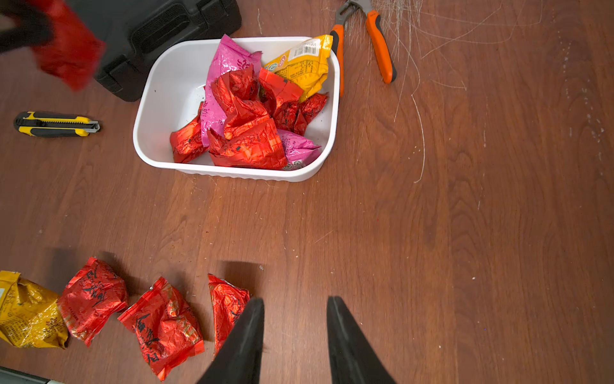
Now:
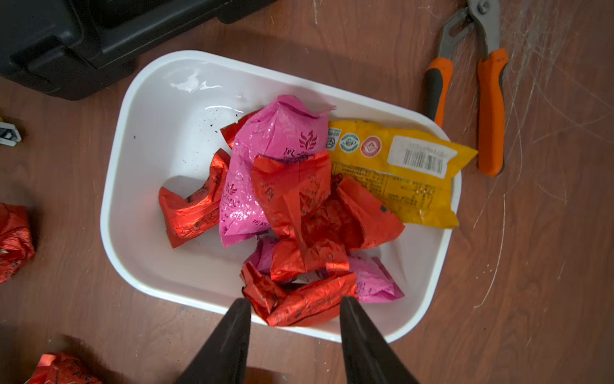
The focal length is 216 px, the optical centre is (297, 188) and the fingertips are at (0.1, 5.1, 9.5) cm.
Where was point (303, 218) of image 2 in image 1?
[238, 95]
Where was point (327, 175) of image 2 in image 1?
[249, 69]
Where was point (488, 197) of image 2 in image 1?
[399, 99]
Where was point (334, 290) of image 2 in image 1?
[260, 129]
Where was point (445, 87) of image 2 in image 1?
[341, 38]
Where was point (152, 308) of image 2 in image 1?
[163, 222]
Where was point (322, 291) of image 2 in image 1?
[252, 130]
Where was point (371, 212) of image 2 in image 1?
[278, 84]
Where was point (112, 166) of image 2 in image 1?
[141, 105]
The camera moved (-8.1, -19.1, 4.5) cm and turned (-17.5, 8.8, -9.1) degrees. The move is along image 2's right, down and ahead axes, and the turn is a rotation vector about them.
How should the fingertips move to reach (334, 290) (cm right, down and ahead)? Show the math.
Same point in image 1: (260, 129)
Lens distortion: small
Corrected for the turn = (260, 129) rotated by (17.5, -8.8, 9.1) degrees = (234, 35)
Shift in y = 35 - 290 = -255 px
Pixels from centre = 35 - 188 = -153 px
Depth = (focal length × move down - pixels from centre × move ahead) / shift = (216 × (-19.1) - (-153) × 4.5) / (-255) = (-4125.6 - (-688.5)) / (-255) = -3437.1 / (-255) = 13.5 cm
Right of the camera ≈ 2.3 cm
Down from the camera ≈ 5.9 cm
Offset = (right, down, depth) - fingertips = (2.3, 5.9, 13.5) - (0.1, 5.1, 9.5) = (2.2, 0.8, 4.0) cm
Is that point where the fingertips would close? no
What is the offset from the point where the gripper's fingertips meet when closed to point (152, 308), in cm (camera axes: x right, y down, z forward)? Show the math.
Same point in image 1: (163, 222)
Lens distortion: small
Corrected for the turn = (163, 222) rotated by (17.5, -8.8, 9.1) degrees = (110, 128)
Shift in y = 128 - 308 = -180 px
Pixels from centre = 128 - 188 = -60 px
Depth = (focal length × move down - pixels from centre × move ahead) / shift = (216 × (-19.1) - (-60) × 4.5) / (-180) = (-4125.6 - (-270)) / (-180) = -3855.6 / (-180) = 21.4 cm
Right of the camera ≈ -14.4 cm
Down from the camera ≈ 11.1 cm
Offset = (right, down, depth) - fingertips = (-14.4, 11.1, 21.4) - (0.1, 5.1, 9.5) = (-14.5, 6.0, 11.9) cm
Is that point where the fingertips would close? no
